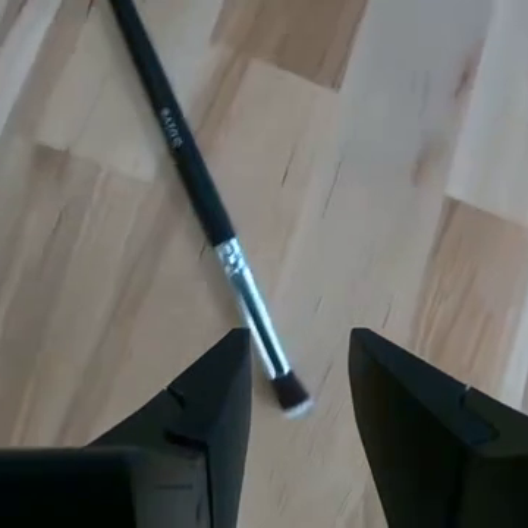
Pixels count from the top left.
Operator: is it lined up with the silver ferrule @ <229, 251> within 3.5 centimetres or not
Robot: yes
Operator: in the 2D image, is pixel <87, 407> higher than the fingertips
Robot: No.
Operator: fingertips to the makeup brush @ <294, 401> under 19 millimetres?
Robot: no
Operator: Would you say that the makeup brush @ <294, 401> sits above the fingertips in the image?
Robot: No.
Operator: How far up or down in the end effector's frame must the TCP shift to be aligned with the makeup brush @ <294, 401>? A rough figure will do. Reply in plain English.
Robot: The up/down offset of the makeup brush @ <294, 401> from the tool axis, in the end effector's frame, is 0.03 metres down.
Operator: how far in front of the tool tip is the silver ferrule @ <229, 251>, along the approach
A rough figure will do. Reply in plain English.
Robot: The axial distance from the jaws to the silver ferrule @ <229, 251> is 0.03 metres.
